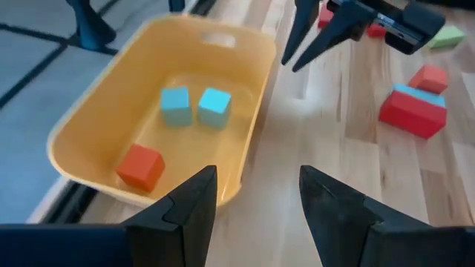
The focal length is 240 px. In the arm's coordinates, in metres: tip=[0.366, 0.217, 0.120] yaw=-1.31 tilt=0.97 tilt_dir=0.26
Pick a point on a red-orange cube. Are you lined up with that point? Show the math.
Red-orange cube: at (139, 166)
Spot straight below the gripper: (250, 242)
Gap right in the picture ≈ -0.101 m
Gap up in the picture ≈ 0.057 m
Picture right, in the arm's axes = (cos(yaw), sin(yaw)) = (cos(-1.31), sin(-1.31)) = (0.258, -0.966)
Picture up, in the arm's axes = (-sin(yaw), cos(yaw)) = (0.966, 0.258)
Move = gap right × picture right + gap up × picture up = -0.101 × (0.258, -0.966) + 0.057 × (0.966, 0.258) = (0.029, 0.112) m
Target = tip + move = (0.366, 0.217) + (0.029, 0.112) = (0.395, 0.329) m
Distance to move = √(0.029² + 0.112²) = 0.116 m
Lined up (within 0.02 m)? 0.116 ≥ 0.02, so no
